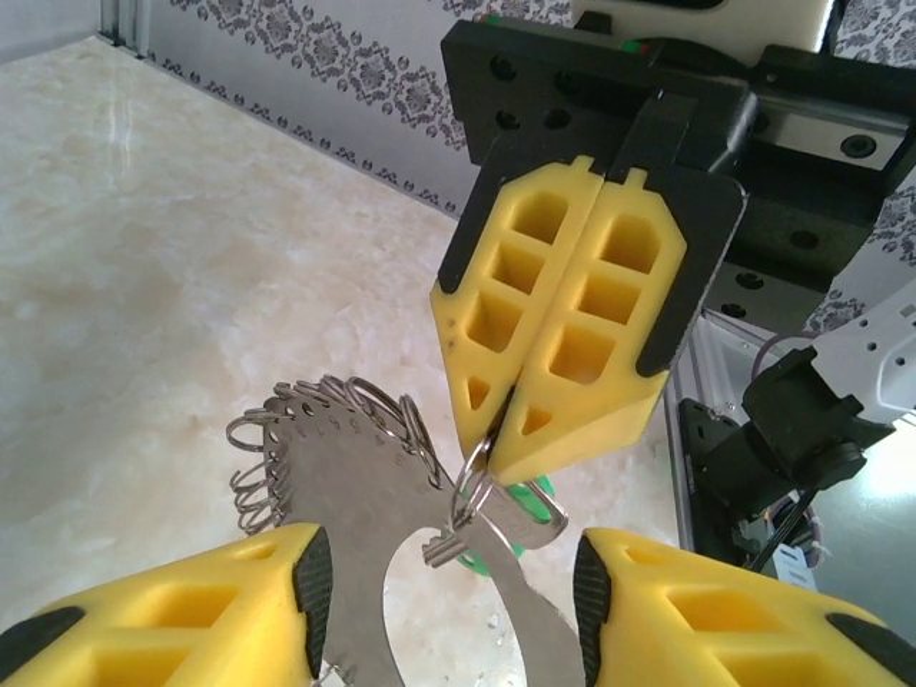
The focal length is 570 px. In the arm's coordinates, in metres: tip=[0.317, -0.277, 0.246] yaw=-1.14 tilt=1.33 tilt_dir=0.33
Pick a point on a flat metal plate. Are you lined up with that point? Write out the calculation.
Flat metal plate: pixel (358, 487)
Spot straight below the gripper: below the picture
Error right in the picture ≈ -0.010 m
Error up in the picture ≈ 0.034 m
Picture right, in the arm's axes = (cos(yaw), sin(yaw)) = (cos(-1.14), sin(-1.14)) = (0.418, -0.909)
Picture up, in the arm's axes = (-sin(yaw), cos(yaw)) = (0.909, 0.418)
Move = error right × picture right + error up × picture up = -0.010 × (0.418, -0.909) + 0.034 × (0.909, 0.418) = (0.027, 0.023) m
New position = tip + move = (0.317, -0.277) + (0.027, 0.023) = (0.344, -0.254) m
Distance to move = √(0.027² + 0.023²) = 0.035 m
Lined up (within 0.02 m)? 0.035 ≥ 0.02, so no
